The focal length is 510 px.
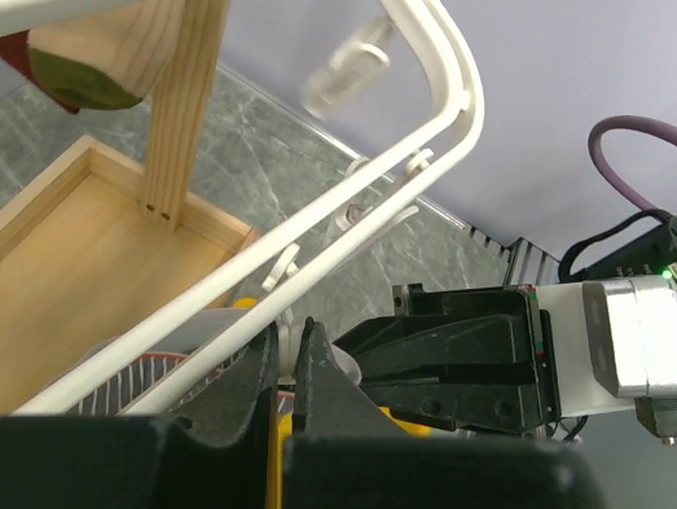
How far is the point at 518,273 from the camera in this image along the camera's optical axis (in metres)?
0.813

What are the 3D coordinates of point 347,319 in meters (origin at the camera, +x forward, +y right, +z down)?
(0.646, 0.011, 0.083)

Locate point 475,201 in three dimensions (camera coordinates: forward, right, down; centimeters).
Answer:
(85.1, 22.6, -8.7)

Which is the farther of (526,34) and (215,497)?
(526,34)

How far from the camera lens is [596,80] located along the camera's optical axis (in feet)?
2.155

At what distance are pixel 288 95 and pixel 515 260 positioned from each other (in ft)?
1.513

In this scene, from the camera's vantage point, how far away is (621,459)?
698 millimetres

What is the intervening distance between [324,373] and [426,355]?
143 millimetres

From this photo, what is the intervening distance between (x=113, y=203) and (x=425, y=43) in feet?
1.635

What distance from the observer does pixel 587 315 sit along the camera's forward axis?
8.11 inches

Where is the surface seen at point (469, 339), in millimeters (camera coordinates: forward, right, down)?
(228, 58, 38)

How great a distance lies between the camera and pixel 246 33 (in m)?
0.809

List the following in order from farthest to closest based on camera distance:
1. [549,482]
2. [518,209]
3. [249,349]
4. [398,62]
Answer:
[518,209], [398,62], [249,349], [549,482]

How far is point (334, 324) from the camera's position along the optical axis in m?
0.634

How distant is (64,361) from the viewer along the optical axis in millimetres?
484

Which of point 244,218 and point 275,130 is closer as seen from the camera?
point 244,218

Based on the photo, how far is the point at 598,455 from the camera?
2.252 feet

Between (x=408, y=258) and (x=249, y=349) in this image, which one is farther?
(x=408, y=258)

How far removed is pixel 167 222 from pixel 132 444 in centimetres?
60.3

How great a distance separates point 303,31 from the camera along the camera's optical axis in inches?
30.29

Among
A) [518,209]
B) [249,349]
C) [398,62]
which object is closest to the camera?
[249,349]

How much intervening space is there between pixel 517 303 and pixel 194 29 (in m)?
0.320

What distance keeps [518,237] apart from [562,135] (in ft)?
0.660
